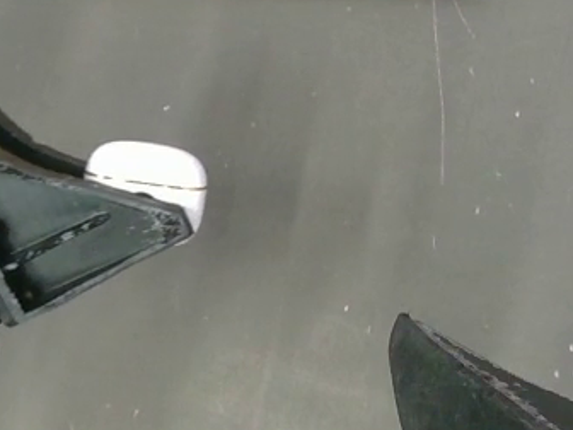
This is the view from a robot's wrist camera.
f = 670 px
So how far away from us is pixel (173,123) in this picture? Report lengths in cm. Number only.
41
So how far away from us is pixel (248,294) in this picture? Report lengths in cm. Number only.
37
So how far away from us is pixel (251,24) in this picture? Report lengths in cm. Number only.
40
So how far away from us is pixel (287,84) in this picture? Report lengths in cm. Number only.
38
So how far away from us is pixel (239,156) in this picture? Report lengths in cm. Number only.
38
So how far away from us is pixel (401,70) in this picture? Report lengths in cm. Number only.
35
